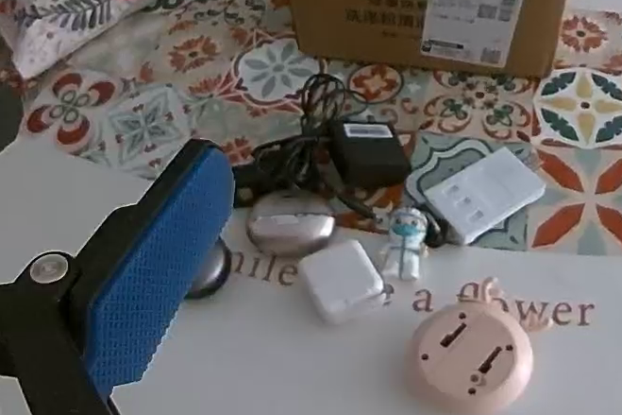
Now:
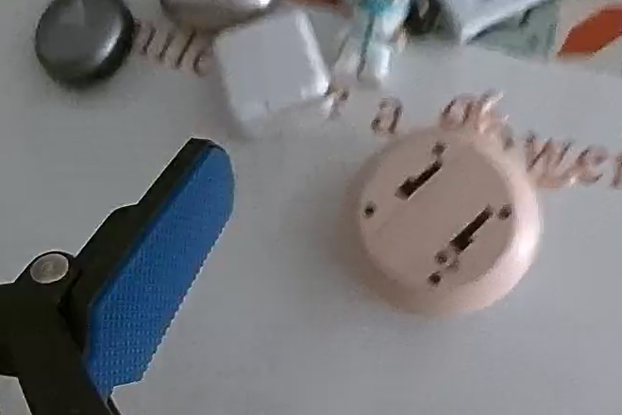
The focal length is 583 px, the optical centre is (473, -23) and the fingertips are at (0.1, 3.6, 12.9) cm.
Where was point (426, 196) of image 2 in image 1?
[459, 344]
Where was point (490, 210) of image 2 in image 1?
[500, 348]
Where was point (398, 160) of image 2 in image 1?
[437, 326]
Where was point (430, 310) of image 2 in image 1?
[471, 412]
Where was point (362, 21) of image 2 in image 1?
[398, 241]
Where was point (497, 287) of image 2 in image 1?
[510, 394]
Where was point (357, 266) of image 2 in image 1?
[417, 394]
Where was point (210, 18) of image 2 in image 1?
[287, 247]
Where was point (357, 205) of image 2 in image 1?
[416, 356]
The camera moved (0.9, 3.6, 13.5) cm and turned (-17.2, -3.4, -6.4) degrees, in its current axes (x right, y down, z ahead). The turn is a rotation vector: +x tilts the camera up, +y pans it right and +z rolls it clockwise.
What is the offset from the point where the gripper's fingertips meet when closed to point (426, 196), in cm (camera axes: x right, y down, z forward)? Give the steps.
Match in image 1: (459, 344)
Lens distortion: too large to triangulate
Depth by eye ≈ 19.4 cm
Right of the camera ≈ -1.6 cm
Down from the camera ≈ 7.7 cm
From the fingertips = (right, down, depth) - fingertips = (-1.6, 7.7, 19.4) - (0.1, 3.6, 12.9) = (-1.7, 4.1, 6.5) cm
If I closed now, would that point be between the fingertips? no
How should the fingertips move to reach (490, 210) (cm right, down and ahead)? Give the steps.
Match in image 1: (500, 348)
Lens distortion: too large to triangulate
Depth by eye ≈ 19.1 cm
Right of the camera ≈ 0.6 cm
Down from the camera ≈ 8.1 cm
From the fingertips = (right, down, depth) - fingertips = (0.6, 8.1, 19.1) - (0.1, 3.6, 12.9) = (0.5, 4.5, 6.2) cm
If I closed now, would that point be between the fingertips? no
